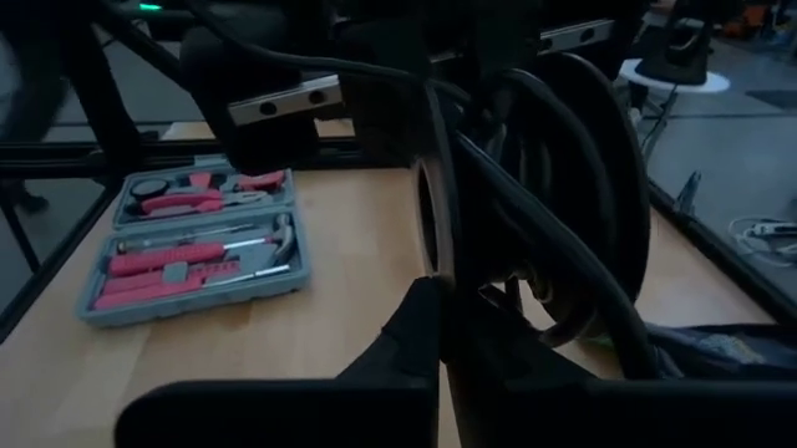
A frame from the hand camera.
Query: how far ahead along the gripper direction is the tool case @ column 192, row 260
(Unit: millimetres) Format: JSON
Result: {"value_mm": 278}
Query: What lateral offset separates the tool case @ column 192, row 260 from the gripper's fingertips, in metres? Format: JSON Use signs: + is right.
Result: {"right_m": -0.226}
